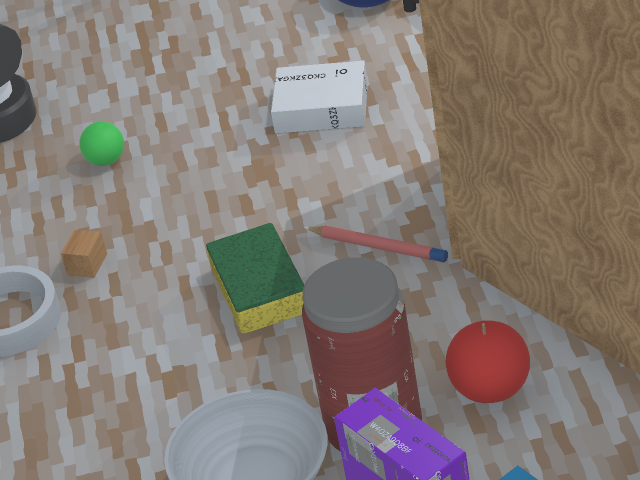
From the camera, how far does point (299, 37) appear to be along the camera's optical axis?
201.9 centimetres

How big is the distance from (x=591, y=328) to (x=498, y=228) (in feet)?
0.372

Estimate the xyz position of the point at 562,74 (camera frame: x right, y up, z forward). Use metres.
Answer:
(0.179, 0.122, 1.452)

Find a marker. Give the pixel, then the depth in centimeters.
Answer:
(380, 243), 174.0 centimeters

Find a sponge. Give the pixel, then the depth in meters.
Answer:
[256, 277], 1.694 meters

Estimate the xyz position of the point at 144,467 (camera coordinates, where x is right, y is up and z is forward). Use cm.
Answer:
(-14.1, -18.3, 158.5)

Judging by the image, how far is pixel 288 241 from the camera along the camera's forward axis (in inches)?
69.87

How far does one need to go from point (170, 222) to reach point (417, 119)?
0.260 metres

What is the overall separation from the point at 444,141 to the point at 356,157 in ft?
0.751

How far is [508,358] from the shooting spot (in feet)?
5.076

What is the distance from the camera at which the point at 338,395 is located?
151.2 centimetres

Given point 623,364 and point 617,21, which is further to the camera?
point 623,364

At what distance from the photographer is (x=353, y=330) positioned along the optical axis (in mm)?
1465

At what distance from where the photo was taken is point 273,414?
1.580 m

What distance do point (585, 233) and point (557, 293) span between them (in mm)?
93

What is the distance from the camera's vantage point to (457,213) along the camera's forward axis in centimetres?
167.3

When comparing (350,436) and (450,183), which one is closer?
(350,436)

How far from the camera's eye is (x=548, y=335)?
5.365 feet

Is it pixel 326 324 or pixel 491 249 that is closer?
pixel 326 324
